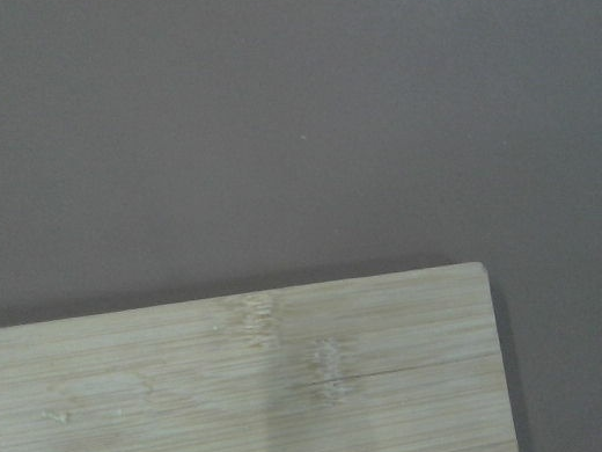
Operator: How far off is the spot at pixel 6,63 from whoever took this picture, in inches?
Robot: 8.3
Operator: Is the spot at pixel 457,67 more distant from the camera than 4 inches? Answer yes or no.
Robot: Yes
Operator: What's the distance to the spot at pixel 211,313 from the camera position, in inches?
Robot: 7.3
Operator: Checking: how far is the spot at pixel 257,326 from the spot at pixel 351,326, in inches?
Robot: 1.3
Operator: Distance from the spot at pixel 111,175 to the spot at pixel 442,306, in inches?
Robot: 5.2
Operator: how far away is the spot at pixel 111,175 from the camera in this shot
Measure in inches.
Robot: 8.1
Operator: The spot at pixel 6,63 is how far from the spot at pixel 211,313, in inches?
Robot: 4.9
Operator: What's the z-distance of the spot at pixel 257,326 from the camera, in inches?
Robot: 7.3
